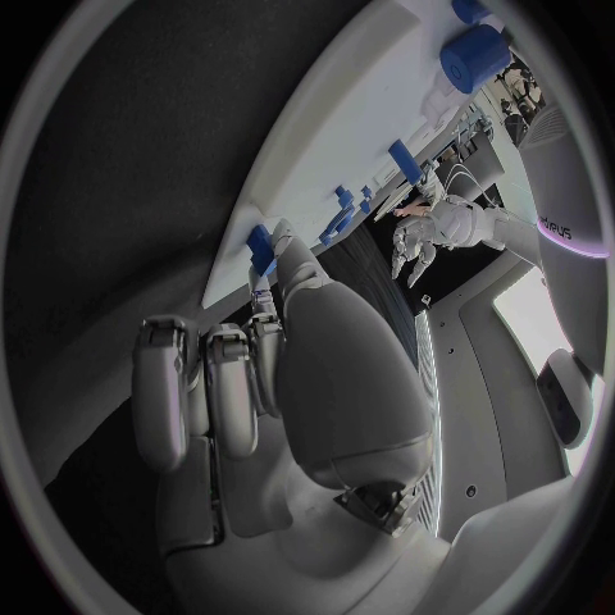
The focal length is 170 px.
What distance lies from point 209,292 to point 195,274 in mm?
35

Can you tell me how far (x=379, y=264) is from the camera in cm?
213.5

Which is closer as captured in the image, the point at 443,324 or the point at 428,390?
the point at 428,390

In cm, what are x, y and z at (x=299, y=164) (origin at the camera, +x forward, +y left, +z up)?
(7.0, 0.2, 5.3)

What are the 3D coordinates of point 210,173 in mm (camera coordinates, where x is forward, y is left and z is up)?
(62, 41, 48)

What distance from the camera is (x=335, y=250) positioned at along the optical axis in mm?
1237

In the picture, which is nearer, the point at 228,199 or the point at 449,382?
the point at 228,199

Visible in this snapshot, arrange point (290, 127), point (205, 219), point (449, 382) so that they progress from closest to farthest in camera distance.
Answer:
point (290, 127) < point (205, 219) < point (449, 382)

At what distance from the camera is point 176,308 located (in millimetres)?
124

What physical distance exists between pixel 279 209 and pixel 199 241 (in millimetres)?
52

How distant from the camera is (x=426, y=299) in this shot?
2542 millimetres

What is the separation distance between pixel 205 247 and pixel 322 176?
0.274ft

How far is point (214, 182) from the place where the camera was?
6.8cm

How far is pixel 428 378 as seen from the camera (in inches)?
63.98

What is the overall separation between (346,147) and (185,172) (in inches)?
3.38

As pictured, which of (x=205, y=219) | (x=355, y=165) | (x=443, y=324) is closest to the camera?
(x=205, y=219)

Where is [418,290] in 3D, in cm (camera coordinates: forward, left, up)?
(256.2, -197.9, 23.5)

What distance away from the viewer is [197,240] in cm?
9.0

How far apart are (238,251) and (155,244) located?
7.1 cm

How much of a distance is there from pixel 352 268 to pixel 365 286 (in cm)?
17.9

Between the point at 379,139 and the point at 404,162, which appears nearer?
the point at 379,139

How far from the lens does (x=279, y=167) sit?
7.2cm

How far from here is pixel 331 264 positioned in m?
1.108
